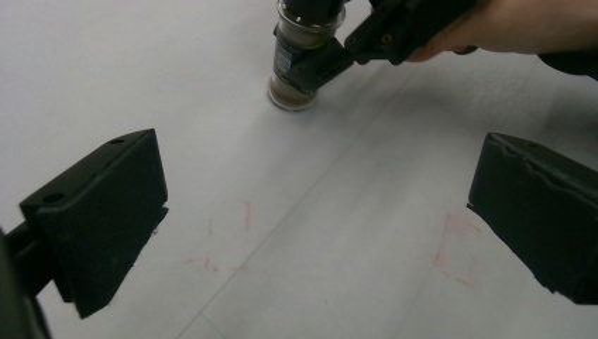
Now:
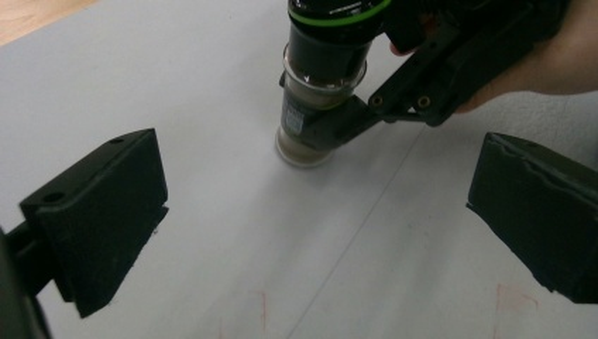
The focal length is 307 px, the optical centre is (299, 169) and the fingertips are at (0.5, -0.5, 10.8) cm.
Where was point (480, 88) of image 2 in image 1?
[434, 35]
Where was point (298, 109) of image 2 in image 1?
[287, 49]
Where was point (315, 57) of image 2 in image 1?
[302, 0]
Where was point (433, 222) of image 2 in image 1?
[399, 163]
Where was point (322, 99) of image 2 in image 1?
[307, 39]
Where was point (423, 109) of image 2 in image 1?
[386, 44]
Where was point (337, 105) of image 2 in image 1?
[320, 45]
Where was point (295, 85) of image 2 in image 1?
[286, 27]
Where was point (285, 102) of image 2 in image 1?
[277, 45]
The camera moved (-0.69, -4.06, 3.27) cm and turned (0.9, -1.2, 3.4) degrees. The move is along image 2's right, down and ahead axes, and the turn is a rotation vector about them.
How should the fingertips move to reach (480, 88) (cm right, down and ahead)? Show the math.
In image 1: (434, 35)
Lens distortion: small
Corrected for the turn = (434, 35) rotated by (-0.9, 1.2, -3.4) degrees = (433, 32)
Disparity in y = 32 - 88 = -56 px
Pixels from centre = 32 - 169 = -137 px
Depth = (focal length · move down - pixels from centre · move ahead) / disparity = (307 · (-4.06) - (-137) · 3.27) / (-56) = (-1246.42 - (-447.99)) / (-56) = -798.43 / (-56) = 14.3 cm
Right of the camera = (x - centre x) · depth / focal length = (480 - 299) · 14.3 / 307 = 8.4 cm
Down from the camera = (y - centre y) · depth / focal length = (88 - 169) · 14.3 / 307 = -3.8 cm
Offset = (right, down, depth) - fingertips = (8.4, -3.8, 14.3) - (0.5, -0.5, 10.8) = (7.9, -3.3, 3.5) cm
If I closed now, would that point be between the fingertips? no
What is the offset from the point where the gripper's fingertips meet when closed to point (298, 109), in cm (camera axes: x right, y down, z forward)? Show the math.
In image 1: (287, 49)
Lens distortion: small
Corrected for the turn = (287, 49) rotated by (-0.9, 1.2, -3.4) degrees = (287, 55)
Disparity in y = 55 - 109 = -54 px
Pixels from centre = 55 - 169 = -114 px
Depth = (focal length · move down - pixels from centre · move ahead) / disparity = (307 · (-4.06) - (-114) · 3.27) / (-54) = (-1246.42 - (-372.78)) / (-54) = -873.64 / (-54) = 16.2 cm
Right of the camera = (x - centre x) · depth / focal length = (298 - 299) · 16.2 / 307 = -0.1 cm
Down from the camera = (y - centre y) · depth / focal length = (109 - 169) · 16.2 / 307 = -3.2 cm
Offset = (right, down, depth) - fingertips = (-0.1, -3.2, 16.2) - (0.5, -0.5, 10.8) = (-0.6, -2.7, 5.4) cm
If I closed now, would that point be between the fingertips? no
